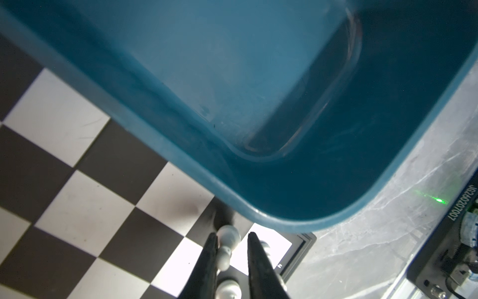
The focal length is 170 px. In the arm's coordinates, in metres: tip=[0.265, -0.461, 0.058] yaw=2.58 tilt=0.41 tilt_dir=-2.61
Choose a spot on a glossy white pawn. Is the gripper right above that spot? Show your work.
Glossy white pawn: at (224, 255)
Going straight down, the gripper lands at: (230, 237)
Error right in the picture ≈ -0.005 m
Error up in the picture ≈ -0.004 m
Picture right, in the arm's axes = (cos(yaw), sin(yaw)) = (cos(2.58), sin(2.58)) = (-0.846, 0.533)
Picture up, in the arm's axes = (-sin(yaw), cos(yaw)) = (-0.533, -0.846)
Move = error right × picture right + error up × picture up = -0.005 × (-0.846, 0.533) + (-0.004) × (-0.533, -0.846) = (0.006, 0.001) m
New position = tip + move = (0.265, -0.461) + (0.006, 0.001) = (0.271, -0.460) m
Length of the move = √(0.006² + 0.001²) = 0.006 m
Lined up (within 0.02 m)? 0.006 < 0.02, so yes
